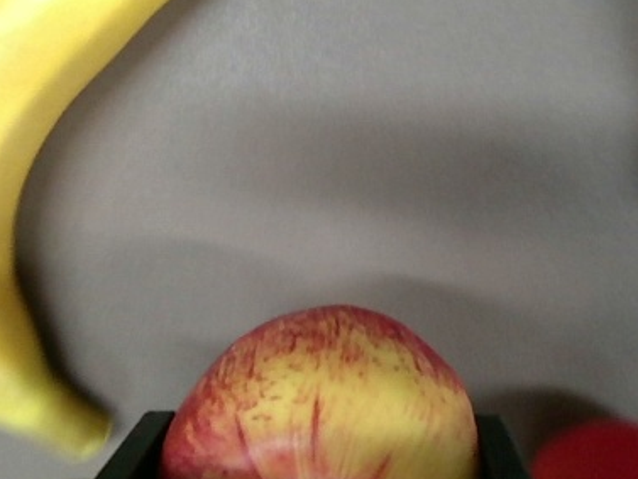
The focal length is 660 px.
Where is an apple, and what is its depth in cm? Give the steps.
Position in the image: (319, 469)
Endpoints: (163, 458), (478, 458)
Apparent size = 478 − 163 = 315 px
Real size ≈ 6.5 cm
Distance from the camera = focal length × real size / apparent size = 660 × 6.5 / 315 = 13.6 cm
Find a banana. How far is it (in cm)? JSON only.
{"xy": [48, 7], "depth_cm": 16.4}
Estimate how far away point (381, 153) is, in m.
0.209
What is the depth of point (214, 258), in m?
0.215
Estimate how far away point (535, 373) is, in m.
0.223
